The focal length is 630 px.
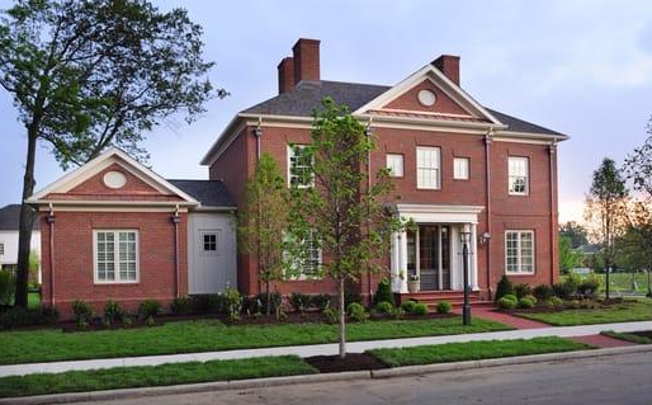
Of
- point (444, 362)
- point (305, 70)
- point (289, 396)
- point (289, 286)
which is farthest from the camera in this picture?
point (305, 70)

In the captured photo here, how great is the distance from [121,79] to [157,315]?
11866 mm

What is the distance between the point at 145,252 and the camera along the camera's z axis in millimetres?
19918

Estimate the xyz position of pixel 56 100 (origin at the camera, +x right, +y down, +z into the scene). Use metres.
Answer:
(-9.21, -3.47, 21.54)

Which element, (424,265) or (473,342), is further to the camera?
(424,265)

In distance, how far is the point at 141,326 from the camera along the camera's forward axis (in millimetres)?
16631

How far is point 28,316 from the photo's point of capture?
1754cm

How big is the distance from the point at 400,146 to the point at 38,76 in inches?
482

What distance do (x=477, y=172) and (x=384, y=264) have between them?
521 centimetres

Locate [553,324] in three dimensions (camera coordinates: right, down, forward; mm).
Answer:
(6227, 3329, 17131)

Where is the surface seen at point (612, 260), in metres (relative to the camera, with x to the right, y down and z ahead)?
(12.57, 2.56, 27.45)

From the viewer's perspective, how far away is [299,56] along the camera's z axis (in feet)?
81.8

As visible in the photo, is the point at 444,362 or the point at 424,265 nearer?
the point at 444,362

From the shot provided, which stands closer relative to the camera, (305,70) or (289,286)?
(289,286)

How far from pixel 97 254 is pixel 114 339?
6.05 m

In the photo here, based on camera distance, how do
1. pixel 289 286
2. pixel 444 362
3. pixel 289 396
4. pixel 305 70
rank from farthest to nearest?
pixel 305 70 → pixel 289 286 → pixel 444 362 → pixel 289 396

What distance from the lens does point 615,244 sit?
2607 cm

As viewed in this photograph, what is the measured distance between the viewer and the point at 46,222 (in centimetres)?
1902

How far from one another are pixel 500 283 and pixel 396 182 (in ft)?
16.9

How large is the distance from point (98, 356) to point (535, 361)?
8.66 metres

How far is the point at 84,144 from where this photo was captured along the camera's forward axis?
1019 inches

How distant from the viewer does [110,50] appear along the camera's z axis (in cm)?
2572

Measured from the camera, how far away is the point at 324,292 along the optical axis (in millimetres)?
21139
